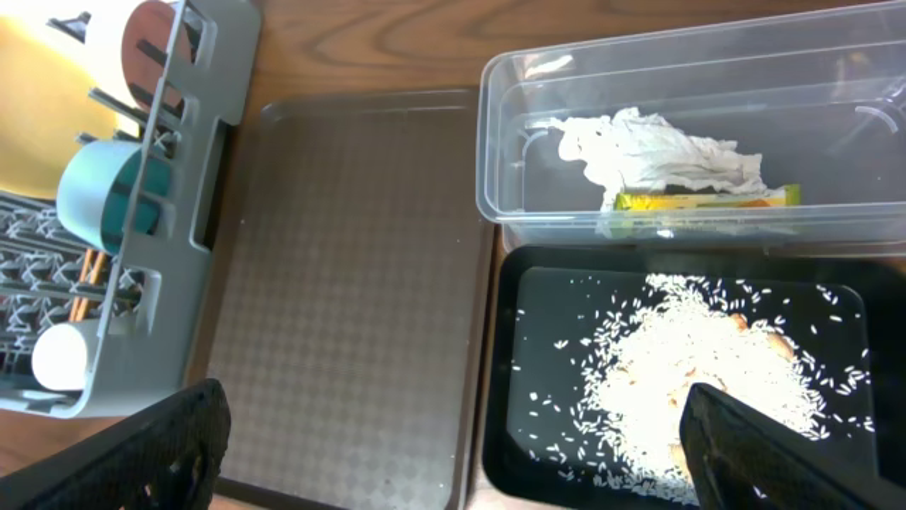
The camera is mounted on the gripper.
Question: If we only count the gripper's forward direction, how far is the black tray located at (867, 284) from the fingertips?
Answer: about 21.6 centimetres

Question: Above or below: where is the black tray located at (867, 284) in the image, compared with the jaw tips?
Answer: above

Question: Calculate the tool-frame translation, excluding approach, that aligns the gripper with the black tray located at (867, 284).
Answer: right 29.6 centimetres, down 8.3 centimetres

